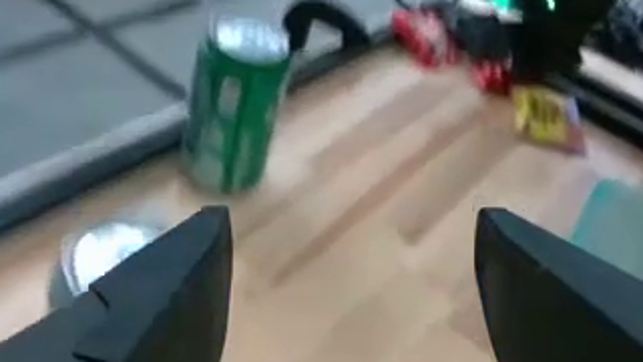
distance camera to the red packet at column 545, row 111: 67.9 centimeters
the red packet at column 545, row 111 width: 7.4 centimeters
